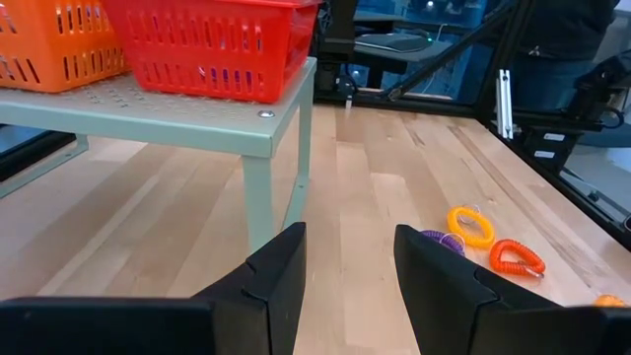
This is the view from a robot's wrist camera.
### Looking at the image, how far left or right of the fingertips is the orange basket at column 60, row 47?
Around 155 mm left.

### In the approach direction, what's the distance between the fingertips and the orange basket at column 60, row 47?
94 mm forward.

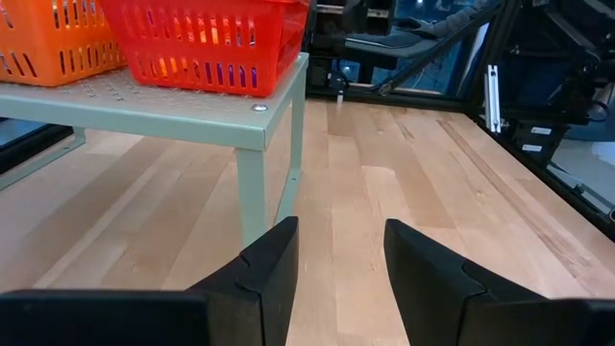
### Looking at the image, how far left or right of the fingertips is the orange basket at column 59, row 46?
Around 155 mm left.

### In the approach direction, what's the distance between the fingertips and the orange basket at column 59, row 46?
95 mm forward.

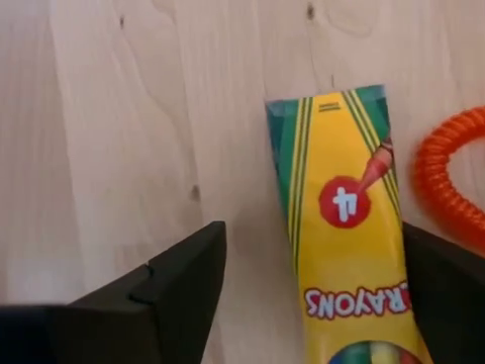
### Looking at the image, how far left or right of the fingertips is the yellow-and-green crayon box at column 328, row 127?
Around 2 mm right.

